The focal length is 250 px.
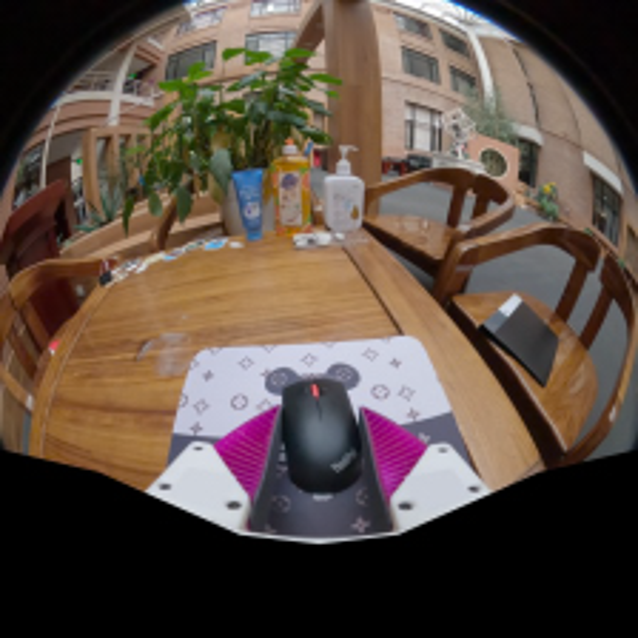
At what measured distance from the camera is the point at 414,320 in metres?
0.30

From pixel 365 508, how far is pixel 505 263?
2.55 meters

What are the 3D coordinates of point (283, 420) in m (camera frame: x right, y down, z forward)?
(-0.025, 0.071, 0.163)

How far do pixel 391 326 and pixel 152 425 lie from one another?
29.2 centimetres

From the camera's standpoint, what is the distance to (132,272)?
452 millimetres

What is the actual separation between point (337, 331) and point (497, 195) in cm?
120.7

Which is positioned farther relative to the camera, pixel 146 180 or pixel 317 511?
pixel 146 180

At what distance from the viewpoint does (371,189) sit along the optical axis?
113.7cm

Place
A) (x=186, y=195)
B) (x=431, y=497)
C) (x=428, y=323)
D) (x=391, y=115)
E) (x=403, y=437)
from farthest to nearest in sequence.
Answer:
(x=391, y=115)
(x=186, y=195)
(x=428, y=323)
(x=403, y=437)
(x=431, y=497)

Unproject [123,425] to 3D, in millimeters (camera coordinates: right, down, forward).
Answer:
(-205, 113, 178)

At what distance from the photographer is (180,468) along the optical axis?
0.08 metres

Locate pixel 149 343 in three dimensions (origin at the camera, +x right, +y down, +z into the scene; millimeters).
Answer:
(-227, 33, 275)

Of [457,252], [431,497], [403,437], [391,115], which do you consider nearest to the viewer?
[431,497]

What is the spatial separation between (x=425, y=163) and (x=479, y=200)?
6.00 meters

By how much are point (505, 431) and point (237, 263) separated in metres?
0.48

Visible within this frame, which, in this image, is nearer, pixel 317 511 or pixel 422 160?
pixel 317 511

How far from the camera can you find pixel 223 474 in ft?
0.26

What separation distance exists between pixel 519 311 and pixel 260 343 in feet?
2.34

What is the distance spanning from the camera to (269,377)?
9.37 inches

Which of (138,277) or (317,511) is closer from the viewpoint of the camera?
(317,511)

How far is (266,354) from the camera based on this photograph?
263 mm

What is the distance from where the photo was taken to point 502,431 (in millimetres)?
171

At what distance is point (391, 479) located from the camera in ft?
0.28
